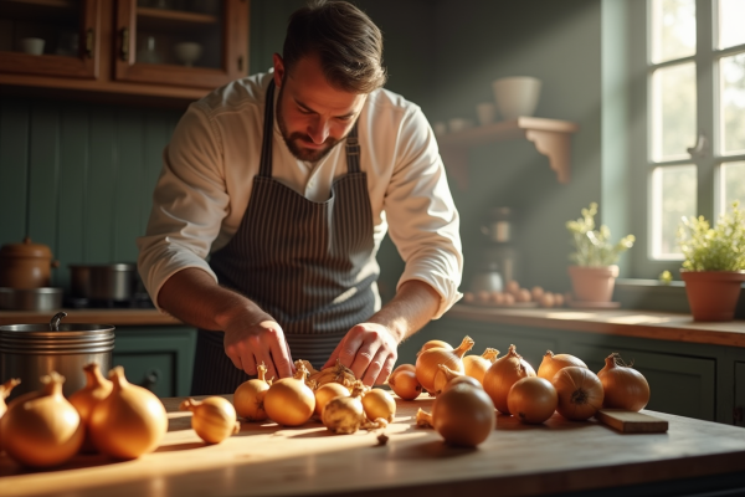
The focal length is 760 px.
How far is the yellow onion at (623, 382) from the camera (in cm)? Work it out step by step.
Opposite edges: (616, 352), (617, 408)
True span ≈ 8.4 cm
Span in pixels = √((617 - 616)² + (408 - 352)²) = 56 px
Distance = focal length × true span / span in pixels = 760 × 8.4 / 56 = 114.0 cm
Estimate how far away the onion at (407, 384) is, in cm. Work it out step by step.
Opposite edges: (406, 363), (406, 400)
True span ≈ 6.3 cm
Span in pixels = 400 - 363 = 37 px
Distance = focal length × true span / span in pixels = 760 × 6.3 / 37 = 129.4 cm
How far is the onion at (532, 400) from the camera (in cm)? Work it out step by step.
Opposite edges: (506, 400), (557, 400)
True span ≈ 7.3 cm
Span in pixels = 557 - 506 = 51 px
Distance = focal length × true span / span in pixels = 760 × 7.3 / 51 = 108.8 cm
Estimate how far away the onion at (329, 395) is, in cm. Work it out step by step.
Opposite edges: (315, 412), (345, 387)
True span ≈ 5.7 cm
Span in pixels = √((345 - 315)² + (412 - 387)²) = 39 px
Distance = focal length × true span / span in pixels = 760 × 5.7 / 39 = 111.1 cm
